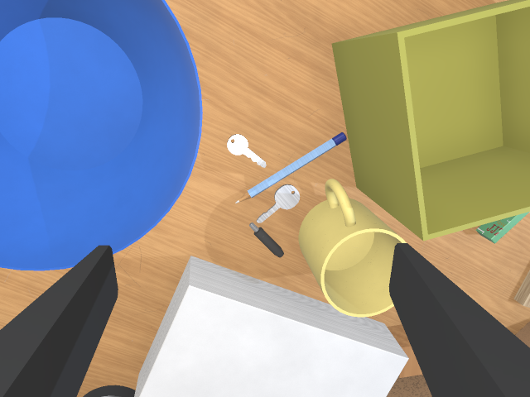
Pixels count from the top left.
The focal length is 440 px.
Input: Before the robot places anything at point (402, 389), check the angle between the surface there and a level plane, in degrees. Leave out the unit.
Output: 90
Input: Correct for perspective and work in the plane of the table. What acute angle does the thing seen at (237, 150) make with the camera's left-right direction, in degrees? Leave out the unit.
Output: 49
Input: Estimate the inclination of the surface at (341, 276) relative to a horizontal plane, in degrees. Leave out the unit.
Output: 90
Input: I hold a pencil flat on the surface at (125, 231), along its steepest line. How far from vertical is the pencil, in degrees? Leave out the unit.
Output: 19
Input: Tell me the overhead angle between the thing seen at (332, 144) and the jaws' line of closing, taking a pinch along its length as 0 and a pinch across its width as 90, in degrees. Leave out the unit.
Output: 31
